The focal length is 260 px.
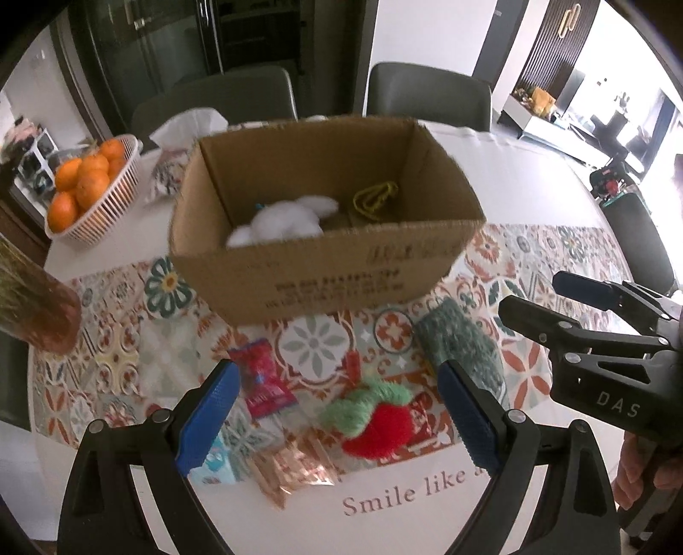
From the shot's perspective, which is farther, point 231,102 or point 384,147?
point 231,102

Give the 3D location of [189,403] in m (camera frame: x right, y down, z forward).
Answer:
(-0.053, 0.040, 0.076)

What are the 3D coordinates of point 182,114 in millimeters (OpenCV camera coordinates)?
(-234, -263, 275)

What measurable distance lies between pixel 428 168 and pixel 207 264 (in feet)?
0.745

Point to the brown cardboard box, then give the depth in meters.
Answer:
[324,273], 0.199 meters

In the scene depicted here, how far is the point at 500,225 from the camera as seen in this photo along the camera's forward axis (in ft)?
1.245

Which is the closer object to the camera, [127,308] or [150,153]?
[127,308]

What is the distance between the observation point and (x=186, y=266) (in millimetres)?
154

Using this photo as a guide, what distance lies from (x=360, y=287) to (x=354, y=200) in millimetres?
139

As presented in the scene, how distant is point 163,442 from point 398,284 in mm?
228

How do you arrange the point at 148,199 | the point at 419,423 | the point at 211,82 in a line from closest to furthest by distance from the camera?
1. the point at 419,423
2. the point at 148,199
3. the point at 211,82

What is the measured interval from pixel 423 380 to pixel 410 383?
0.017 metres

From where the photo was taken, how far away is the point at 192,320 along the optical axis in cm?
28.6

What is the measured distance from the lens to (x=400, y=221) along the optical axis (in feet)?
1.082

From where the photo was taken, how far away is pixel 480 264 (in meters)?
0.343

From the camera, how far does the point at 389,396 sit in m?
0.218

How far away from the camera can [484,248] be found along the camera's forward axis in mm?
355

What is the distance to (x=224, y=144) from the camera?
8.51 inches
